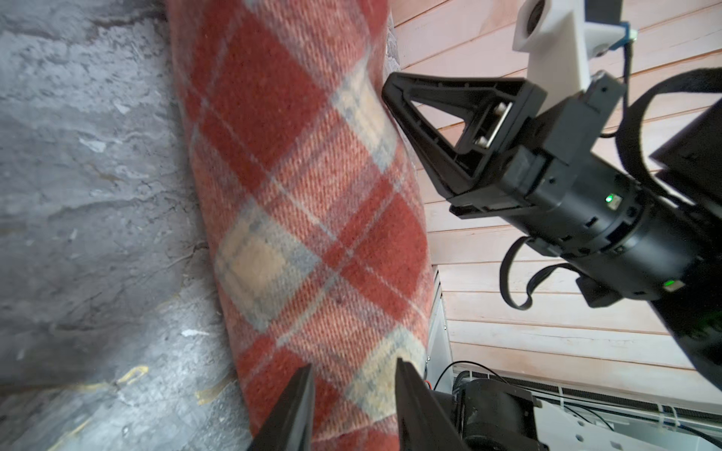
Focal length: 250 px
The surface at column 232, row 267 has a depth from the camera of 0.12 m.
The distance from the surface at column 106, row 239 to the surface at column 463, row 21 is 0.54 m.
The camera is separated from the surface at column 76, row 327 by 0.09 m.
